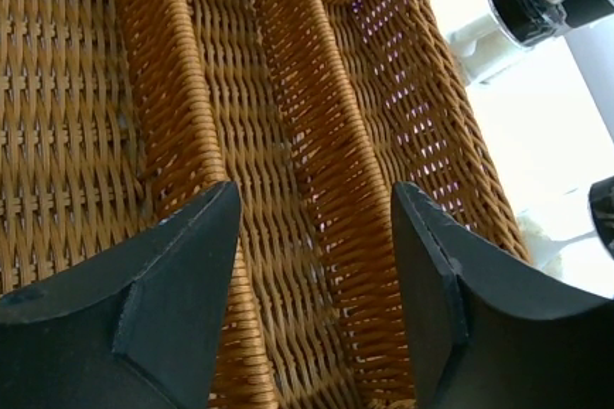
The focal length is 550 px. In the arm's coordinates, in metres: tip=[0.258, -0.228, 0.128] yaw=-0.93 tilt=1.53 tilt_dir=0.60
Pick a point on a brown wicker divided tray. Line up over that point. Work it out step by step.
Brown wicker divided tray: at (122, 36)
Where the gripper would land: (141, 297)
Offset right in the picture: about -0.038 m
Offset up in the picture: about 0.113 m
Picture right, in the arm's axes = (cos(yaw), sin(yaw)) = (cos(-0.93), sin(-0.93)) = (0.598, -0.802)
Picture up, in the arm's axes = (-sin(yaw), cos(yaw)) = (0.802, 0.598)
Move = offset right * picture right + offset up * picture up = -0.038 * (0.598, -0.802) + 0.113 * (0.802, 0.598) = (0.068, 0.098) m
Target = tip + move = (0.258, -0.228) + (0.068, 0.098) = (0.326, -0.130) m
Length of the move = sqrt(0.068^2 + 0.098^2) = 0.119 m
Lined up to begin with (within 0.02 m)? 0.119 >= 0.02, so no
